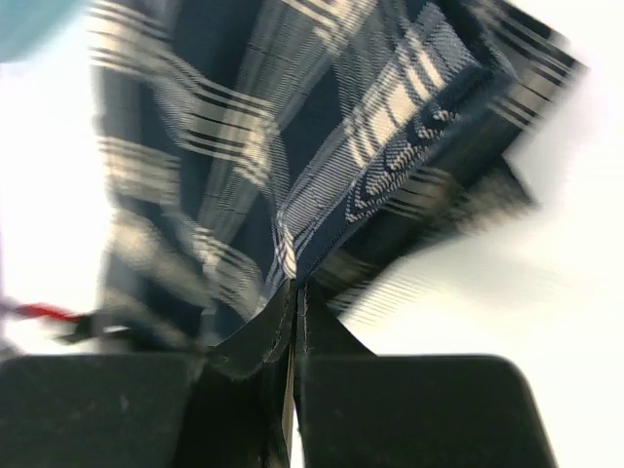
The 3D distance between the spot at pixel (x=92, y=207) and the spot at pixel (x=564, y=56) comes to 482 millimeters.
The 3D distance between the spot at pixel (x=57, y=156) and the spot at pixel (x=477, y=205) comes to 506 millimeters.
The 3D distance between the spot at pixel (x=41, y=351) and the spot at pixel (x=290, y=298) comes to 600 millimeters.
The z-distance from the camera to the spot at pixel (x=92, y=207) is 462 millimeters.
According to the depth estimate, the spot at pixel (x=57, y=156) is 490 millimeters from the camera.
